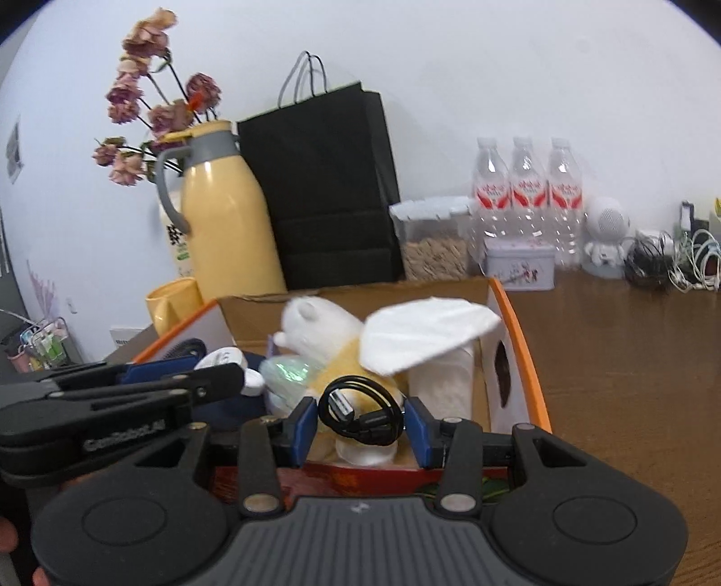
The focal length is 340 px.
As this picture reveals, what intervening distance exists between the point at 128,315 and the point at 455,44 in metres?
1.273

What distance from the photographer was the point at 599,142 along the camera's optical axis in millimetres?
403

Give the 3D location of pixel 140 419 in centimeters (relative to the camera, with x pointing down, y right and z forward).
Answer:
(3.4, -8.0, 9.8)

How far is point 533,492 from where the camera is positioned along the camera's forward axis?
0.180ft

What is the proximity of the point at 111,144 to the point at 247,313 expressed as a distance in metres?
0.558

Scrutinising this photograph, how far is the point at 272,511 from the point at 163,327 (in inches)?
18.08

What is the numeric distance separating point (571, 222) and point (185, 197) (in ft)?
1.952

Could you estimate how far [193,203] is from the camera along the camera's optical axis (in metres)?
0.412

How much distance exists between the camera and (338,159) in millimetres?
466

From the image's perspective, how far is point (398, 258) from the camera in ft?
1.746

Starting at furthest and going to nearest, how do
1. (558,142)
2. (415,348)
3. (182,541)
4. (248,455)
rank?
1. (558,142)
2. (415,348)
3. (248,455)
4. (182,541)

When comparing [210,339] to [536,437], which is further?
[210,339]

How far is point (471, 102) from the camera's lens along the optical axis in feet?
1.483

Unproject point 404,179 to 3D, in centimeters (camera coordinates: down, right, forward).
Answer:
(-26.0, 7.7, 55.6)

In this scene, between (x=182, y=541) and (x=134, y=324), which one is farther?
(x=134, y=324)

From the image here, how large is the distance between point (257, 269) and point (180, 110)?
318 mm

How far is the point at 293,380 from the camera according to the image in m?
0.242

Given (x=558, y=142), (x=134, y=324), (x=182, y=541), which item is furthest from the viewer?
(x=134, y=324)

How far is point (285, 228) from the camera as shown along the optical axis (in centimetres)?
55.4

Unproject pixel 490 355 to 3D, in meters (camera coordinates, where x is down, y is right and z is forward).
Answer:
(0.027, 0.114, 0.282)

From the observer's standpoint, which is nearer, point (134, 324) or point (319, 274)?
point (319, 274)

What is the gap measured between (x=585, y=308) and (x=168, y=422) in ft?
1.494

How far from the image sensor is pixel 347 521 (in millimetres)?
51
